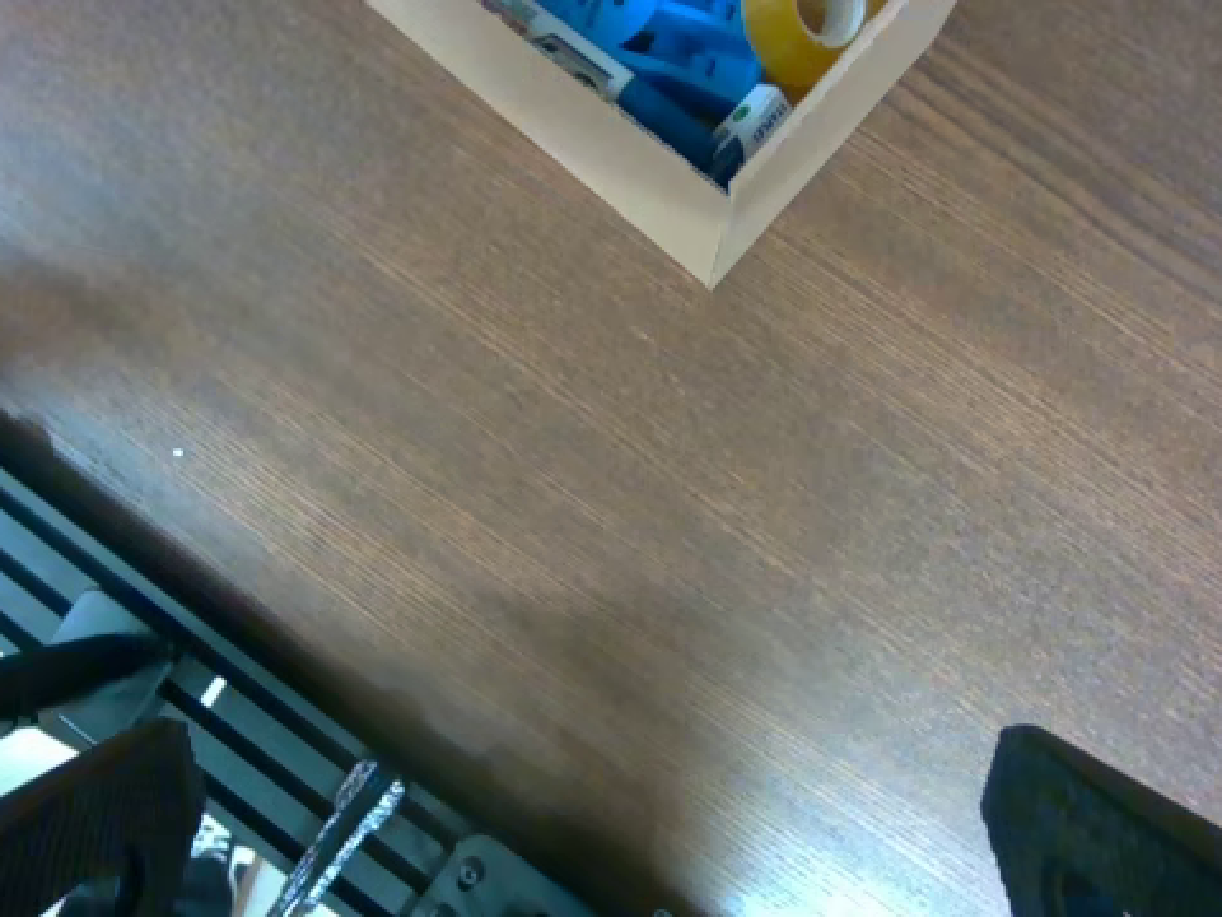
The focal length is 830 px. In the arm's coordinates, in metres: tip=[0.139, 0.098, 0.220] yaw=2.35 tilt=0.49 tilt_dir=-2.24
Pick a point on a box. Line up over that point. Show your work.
Box: pixel (701, 220)
Spot straight below the gripper: (638, 581)
Error right in the picture: about 0.021 m
Error up in the picture: about 0.120 m
Picture right, in the arm's axes = (cos(yaw), sin(yaw)) = (cos(2.35), sin(2.35)) = (-0.703, 0.711)
Picture up, in the arm's axes = (-sin(yaw), cos(yaw)) = (-0.711, -0.703)
Move = error right * picture right + error up * picture up = 0.021 * (-0.703, 0.711) + 0.120 * (-0.711, -0.703) = (-0.100, -0.069) m
Goal = tip + move = (0.139, 0.098) + (-0.100, -0.069) = (0.039, 0.029) m
Length of the move = sqrt((-0.100)^2 + (-0.069)^2) = 0.121 m
Lined up before moving (within 0.02 m)? 0.121 >= 0.02, so no
